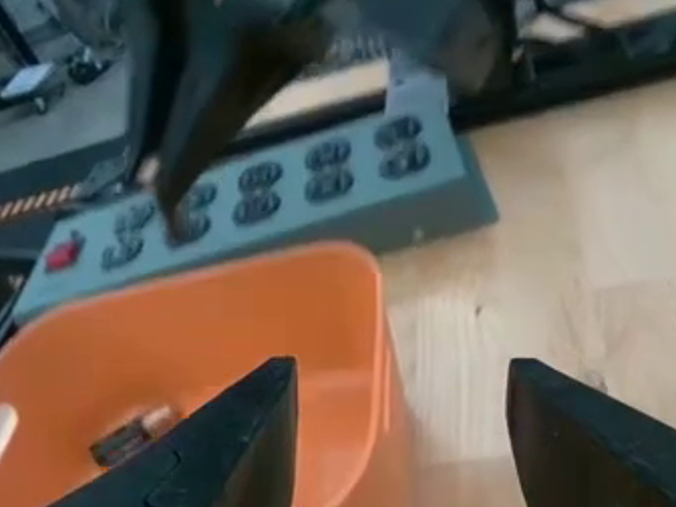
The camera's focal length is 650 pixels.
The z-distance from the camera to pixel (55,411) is 0.345 m.
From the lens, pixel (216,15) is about 0.207 m away.
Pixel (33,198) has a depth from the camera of 3.054 m.
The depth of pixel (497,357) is 0.320 m.
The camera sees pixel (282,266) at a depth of 0.312 m.
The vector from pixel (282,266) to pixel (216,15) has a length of 0.133 m.
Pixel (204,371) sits 0.356 m from the camera.
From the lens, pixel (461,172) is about 0.385 m away.
